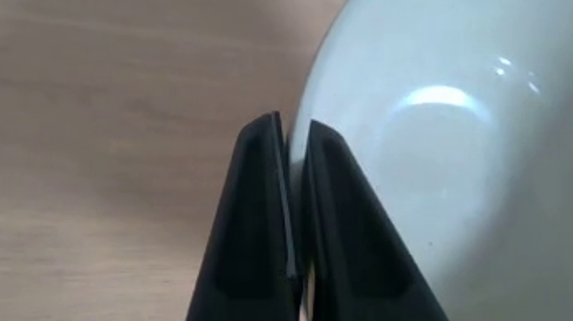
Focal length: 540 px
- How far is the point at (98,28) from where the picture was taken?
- 210 mm
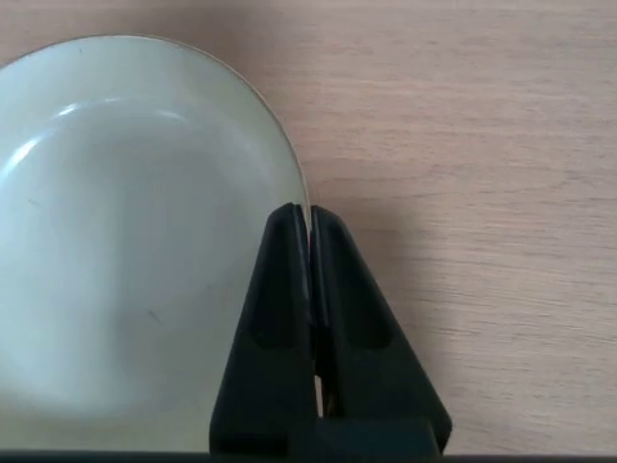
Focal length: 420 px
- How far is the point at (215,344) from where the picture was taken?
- 157 mm
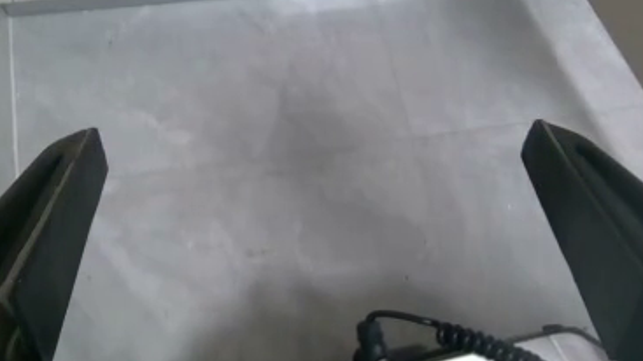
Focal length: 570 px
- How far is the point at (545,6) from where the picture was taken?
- 974 mm
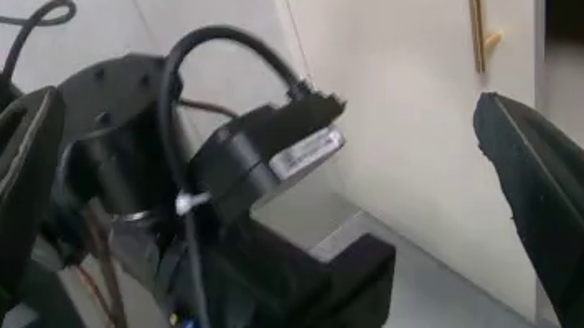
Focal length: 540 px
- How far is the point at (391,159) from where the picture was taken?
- 878 mm
